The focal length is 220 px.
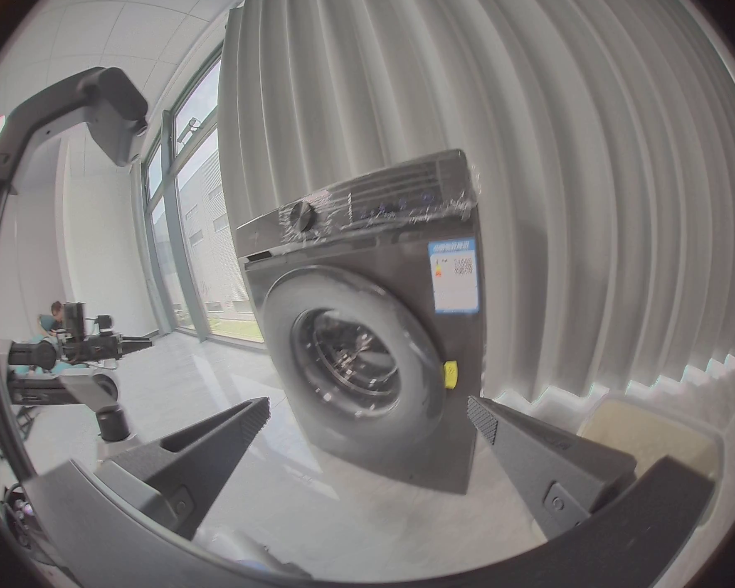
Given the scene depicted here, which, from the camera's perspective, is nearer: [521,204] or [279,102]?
[521,204]

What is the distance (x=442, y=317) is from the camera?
1.082ft

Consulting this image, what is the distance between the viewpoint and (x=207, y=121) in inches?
50.91

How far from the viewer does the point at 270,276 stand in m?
0.501

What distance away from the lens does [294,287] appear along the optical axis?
0.458 meters

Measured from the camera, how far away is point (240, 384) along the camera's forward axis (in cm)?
124.7

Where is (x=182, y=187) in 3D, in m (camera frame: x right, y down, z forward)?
(-2.049, -1.173, 1.769)

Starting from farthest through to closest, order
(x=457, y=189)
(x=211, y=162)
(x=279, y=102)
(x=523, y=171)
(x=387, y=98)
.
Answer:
(x=211, y=162), (x=279, y=102), (x=387, y=98), (x=523, y=171), (x=457, y=189)

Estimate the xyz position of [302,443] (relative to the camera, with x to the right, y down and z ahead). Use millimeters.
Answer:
(-265, 615, 760)

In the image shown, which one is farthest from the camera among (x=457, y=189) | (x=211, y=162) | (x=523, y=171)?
(x=211, y=162)

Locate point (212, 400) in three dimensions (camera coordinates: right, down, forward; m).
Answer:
(-0.959, 0.667, 1.079)

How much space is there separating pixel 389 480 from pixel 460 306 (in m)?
0.641

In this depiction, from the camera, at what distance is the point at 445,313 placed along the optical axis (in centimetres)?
32.5

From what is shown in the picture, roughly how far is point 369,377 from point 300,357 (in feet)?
0.636

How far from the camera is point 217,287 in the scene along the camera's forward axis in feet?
6.225

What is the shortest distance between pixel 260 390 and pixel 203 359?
1.026m

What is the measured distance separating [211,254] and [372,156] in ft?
6.064

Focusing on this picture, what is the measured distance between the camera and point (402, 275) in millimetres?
339

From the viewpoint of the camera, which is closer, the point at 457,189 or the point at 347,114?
the point at 457,189

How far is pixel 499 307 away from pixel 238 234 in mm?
860

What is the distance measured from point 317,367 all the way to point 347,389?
10.8 centimetres

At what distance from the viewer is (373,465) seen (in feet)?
1.881

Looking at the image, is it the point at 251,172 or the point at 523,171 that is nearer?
the point at 523,171
